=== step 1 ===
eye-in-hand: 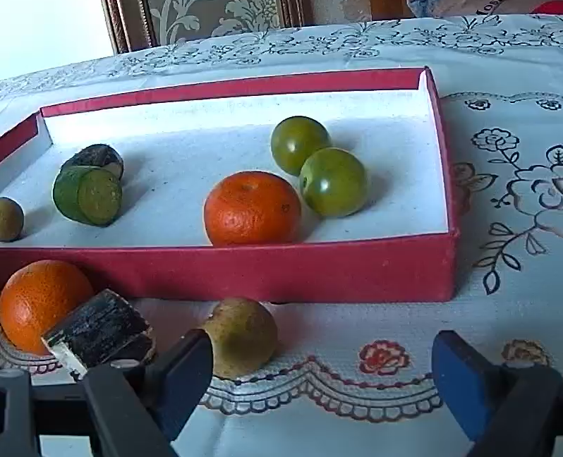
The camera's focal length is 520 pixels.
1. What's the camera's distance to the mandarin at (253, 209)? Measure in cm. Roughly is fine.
23 centimetres
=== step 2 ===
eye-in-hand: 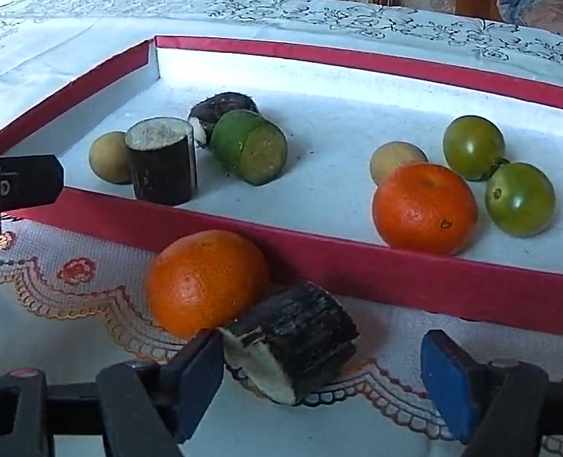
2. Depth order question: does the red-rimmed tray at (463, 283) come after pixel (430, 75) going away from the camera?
no
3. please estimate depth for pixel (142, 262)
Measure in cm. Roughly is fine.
22 centimetres
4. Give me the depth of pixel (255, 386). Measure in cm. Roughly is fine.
18 centimetres
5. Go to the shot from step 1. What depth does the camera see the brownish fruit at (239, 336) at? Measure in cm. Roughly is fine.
18 centimetres
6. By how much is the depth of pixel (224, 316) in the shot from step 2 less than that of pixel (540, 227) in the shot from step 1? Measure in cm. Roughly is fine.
6 centimetres
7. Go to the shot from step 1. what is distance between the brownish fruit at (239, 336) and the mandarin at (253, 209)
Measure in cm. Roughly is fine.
7 centimetres
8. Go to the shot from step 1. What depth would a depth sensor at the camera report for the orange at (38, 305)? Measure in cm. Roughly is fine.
19 centimetres
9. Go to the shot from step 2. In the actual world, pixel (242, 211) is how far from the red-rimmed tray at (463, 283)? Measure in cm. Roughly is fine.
12 centimetres
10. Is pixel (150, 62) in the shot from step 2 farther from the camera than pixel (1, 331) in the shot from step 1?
yes
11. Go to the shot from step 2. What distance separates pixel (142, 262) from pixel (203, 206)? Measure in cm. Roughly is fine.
5 centimetres
